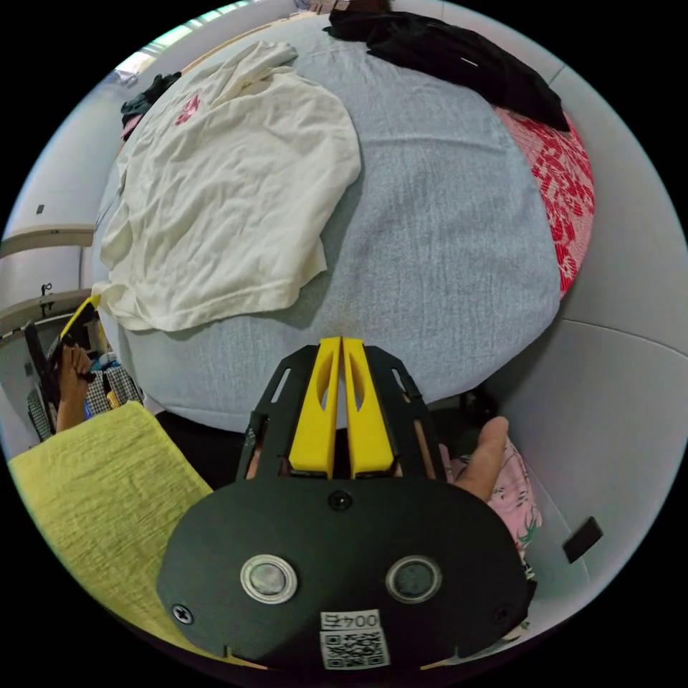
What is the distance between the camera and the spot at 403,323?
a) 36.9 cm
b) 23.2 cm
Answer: b)
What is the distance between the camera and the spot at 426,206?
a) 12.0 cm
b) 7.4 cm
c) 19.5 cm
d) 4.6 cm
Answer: c)
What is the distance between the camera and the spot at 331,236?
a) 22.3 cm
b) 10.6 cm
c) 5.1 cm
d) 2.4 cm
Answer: a)
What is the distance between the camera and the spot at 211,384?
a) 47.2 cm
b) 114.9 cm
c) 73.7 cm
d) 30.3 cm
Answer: d)
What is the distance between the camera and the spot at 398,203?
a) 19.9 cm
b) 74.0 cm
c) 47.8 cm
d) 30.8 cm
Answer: a)
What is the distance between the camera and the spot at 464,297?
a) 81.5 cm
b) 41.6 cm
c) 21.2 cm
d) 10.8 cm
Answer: c)
